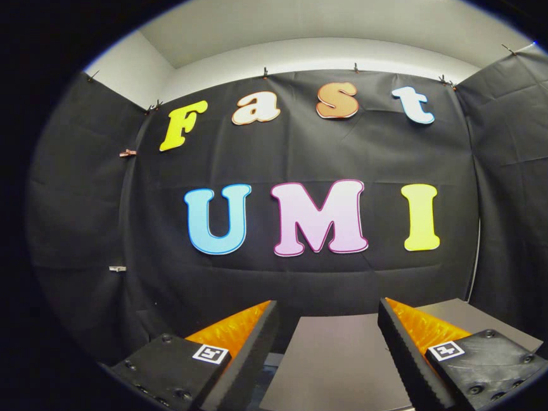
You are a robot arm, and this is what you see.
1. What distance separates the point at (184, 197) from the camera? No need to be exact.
Approximately 37 inches
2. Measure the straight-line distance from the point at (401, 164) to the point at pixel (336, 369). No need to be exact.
Approximately 33 inches
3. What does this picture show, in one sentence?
A gripper's fisheye view of a black cloth backdrop with colorful letters reading "Fast UMI".
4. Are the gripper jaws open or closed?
Open
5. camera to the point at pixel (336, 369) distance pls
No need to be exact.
Approximately 8 inches
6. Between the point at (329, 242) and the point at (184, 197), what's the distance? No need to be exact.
Approximately 28 inches
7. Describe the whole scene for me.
A wide fisheye view looks toward black cloth hung up as a backdrop, with colorful cutout letters on it spelling "Fast" above "UMI". Two gripper fingers with orange inner parts and black-and-white square markers reach in from the bottom, with a flat grayish-brown surface between and behind them. A pale wall and ceiling show above the cloth.
